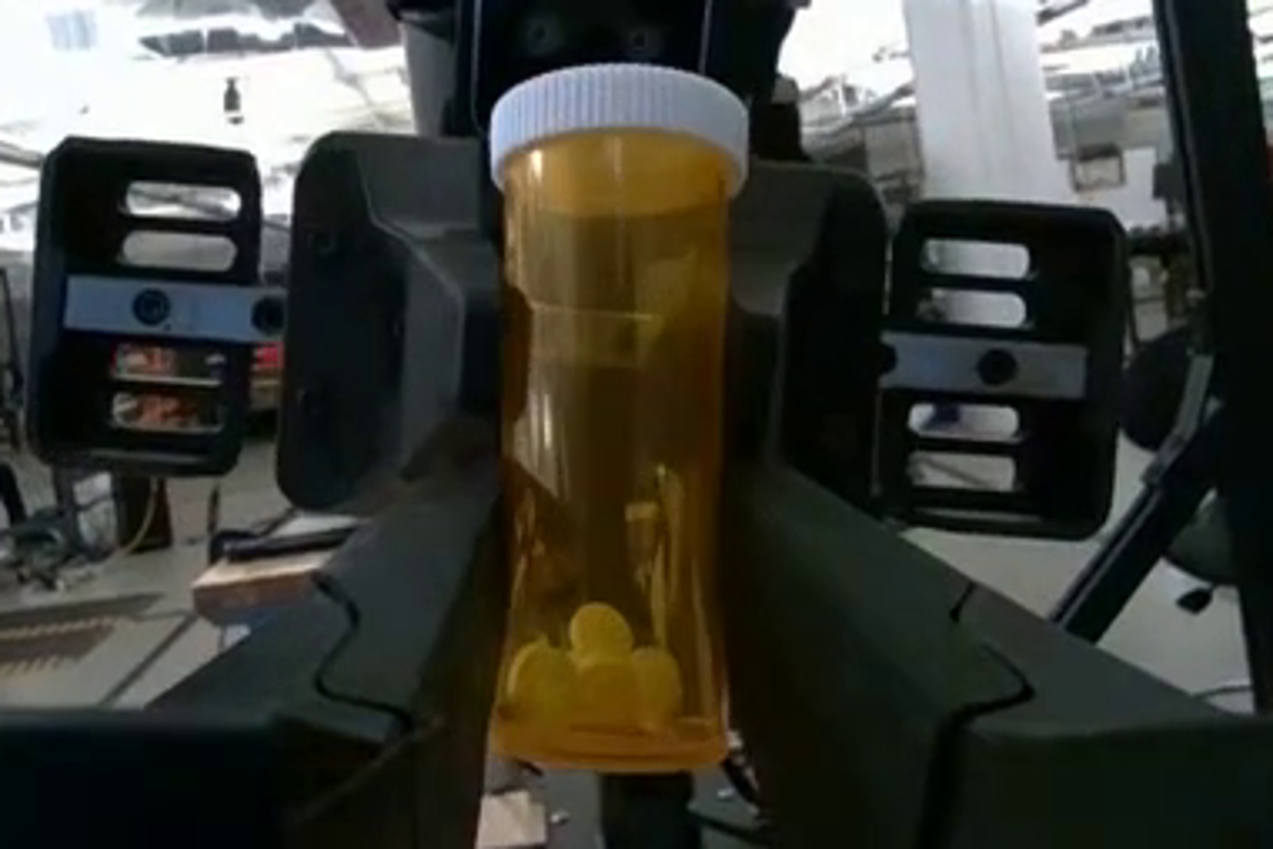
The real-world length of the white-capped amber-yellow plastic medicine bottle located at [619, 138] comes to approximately 0.061 meters.
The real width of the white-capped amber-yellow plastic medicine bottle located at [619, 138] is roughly 0.019 meters.
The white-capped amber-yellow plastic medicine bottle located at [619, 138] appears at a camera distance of 0.097 meters.
